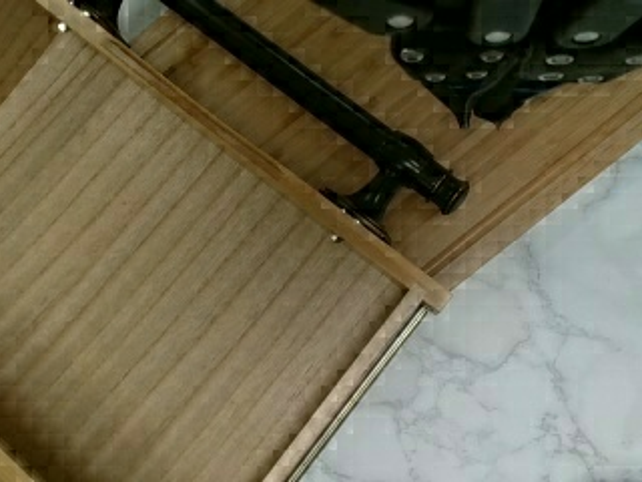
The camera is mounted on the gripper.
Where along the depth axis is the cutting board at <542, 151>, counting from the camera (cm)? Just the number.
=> 42.3
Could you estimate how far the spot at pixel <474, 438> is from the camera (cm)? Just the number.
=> 42.2
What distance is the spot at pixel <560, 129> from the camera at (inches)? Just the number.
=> 16.6
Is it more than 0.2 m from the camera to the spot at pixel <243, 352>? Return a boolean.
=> True
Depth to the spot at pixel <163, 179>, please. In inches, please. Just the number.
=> 17.8
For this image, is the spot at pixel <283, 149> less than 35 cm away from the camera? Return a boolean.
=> False
